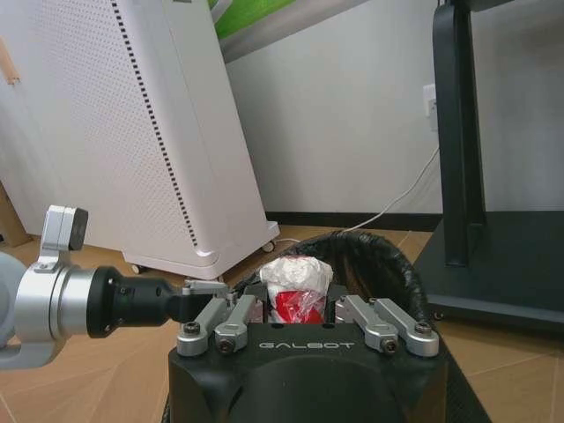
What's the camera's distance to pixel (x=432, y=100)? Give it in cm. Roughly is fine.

91

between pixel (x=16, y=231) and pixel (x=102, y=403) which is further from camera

pixel (x=16, y=231)

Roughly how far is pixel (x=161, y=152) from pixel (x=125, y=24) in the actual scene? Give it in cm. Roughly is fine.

31

